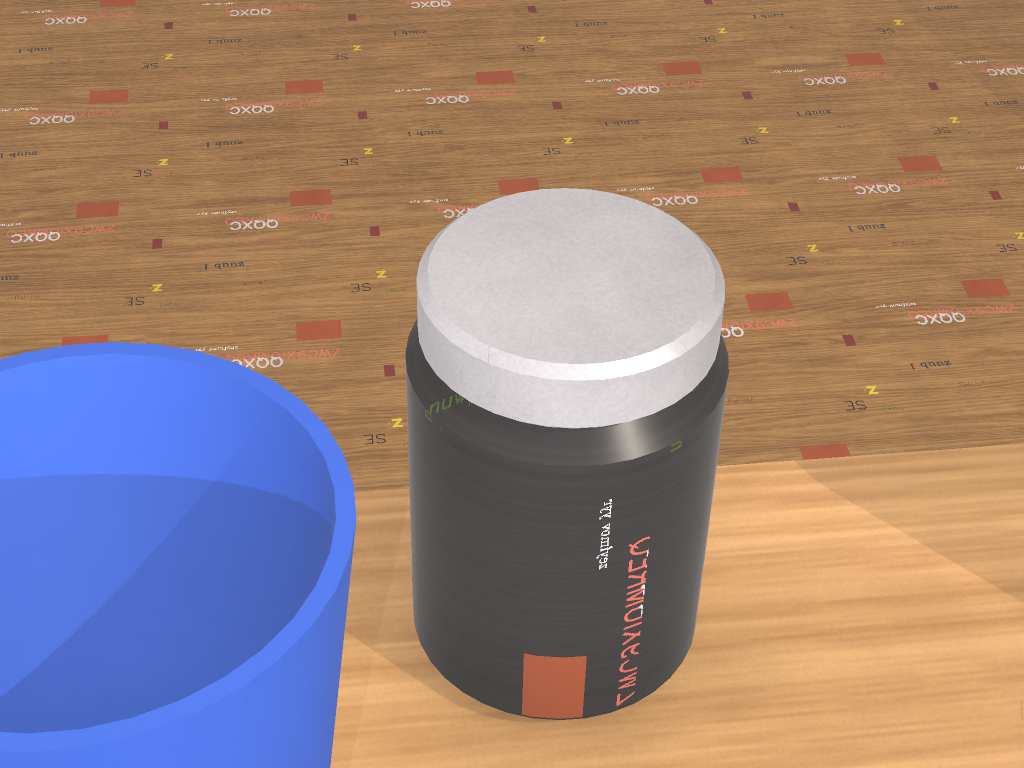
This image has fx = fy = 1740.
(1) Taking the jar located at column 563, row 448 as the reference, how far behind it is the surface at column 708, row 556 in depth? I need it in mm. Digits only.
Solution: 90
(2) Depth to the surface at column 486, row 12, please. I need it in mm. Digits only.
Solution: 2136
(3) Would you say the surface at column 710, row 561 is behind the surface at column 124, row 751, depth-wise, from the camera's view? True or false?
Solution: True
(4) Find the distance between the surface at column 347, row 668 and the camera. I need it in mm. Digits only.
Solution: 373
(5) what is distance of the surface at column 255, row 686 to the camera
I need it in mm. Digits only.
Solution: 236
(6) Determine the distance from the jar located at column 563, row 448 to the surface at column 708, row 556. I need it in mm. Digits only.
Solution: 101
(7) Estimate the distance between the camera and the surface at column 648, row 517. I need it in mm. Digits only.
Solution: 323
